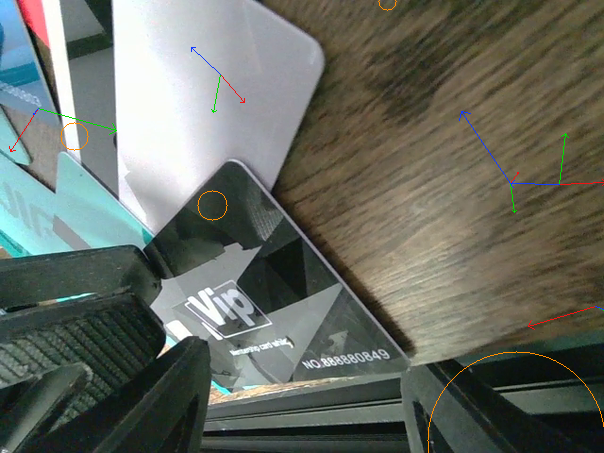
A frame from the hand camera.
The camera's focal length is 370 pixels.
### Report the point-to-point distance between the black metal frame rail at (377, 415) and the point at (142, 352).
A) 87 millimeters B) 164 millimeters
A

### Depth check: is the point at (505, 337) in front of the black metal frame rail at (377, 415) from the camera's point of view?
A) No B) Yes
B

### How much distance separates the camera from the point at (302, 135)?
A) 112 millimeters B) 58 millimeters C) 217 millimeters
B

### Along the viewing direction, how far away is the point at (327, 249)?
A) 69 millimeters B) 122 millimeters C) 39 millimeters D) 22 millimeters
A

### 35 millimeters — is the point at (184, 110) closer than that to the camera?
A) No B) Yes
A

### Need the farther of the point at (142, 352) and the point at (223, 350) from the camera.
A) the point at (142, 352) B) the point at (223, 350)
B

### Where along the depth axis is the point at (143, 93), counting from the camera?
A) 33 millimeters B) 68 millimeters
B

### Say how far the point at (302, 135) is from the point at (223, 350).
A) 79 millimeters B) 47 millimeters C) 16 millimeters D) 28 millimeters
A

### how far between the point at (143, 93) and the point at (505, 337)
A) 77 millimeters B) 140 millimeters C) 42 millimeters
A

